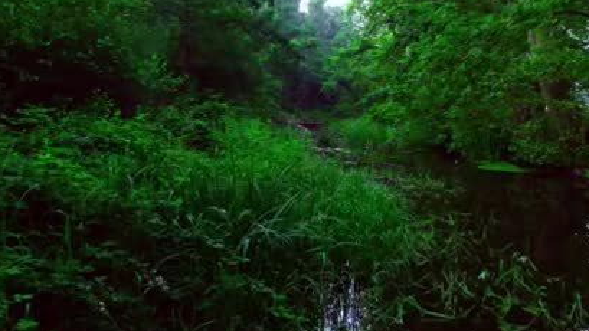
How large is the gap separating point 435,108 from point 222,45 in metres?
7.83

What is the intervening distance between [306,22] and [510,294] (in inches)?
1580

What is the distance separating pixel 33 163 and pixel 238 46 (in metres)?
12.6

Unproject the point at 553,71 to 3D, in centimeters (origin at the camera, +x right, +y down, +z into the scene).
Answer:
(427, -156, 801)

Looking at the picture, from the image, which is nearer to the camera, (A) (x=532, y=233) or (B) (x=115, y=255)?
(B) (x=115, y=255)

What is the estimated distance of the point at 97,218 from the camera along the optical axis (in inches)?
113

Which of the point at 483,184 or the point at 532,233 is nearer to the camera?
the point at 532,233

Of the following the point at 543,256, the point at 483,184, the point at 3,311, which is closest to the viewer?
the point at 3,311

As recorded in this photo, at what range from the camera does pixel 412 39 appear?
11.1 meters

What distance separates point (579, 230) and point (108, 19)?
318 inches

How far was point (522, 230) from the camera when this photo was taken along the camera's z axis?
6.33m

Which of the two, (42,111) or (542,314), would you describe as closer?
(542,314)

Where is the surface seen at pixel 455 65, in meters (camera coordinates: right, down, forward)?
(2.59, -1.61, 7.80)

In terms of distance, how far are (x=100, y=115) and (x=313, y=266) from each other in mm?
4421

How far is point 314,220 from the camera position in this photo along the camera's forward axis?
14.3ft

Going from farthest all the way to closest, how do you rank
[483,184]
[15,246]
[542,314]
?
[483,184]
[542,314]
[15,246]

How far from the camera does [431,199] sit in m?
7.83

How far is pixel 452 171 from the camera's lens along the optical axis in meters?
12.0

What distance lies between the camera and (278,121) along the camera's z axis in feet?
56.2

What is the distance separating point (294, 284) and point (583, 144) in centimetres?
914

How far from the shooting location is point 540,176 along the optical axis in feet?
37.0

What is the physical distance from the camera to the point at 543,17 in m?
7.07

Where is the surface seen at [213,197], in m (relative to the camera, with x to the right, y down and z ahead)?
(-0.64, 0.25, 3.91)
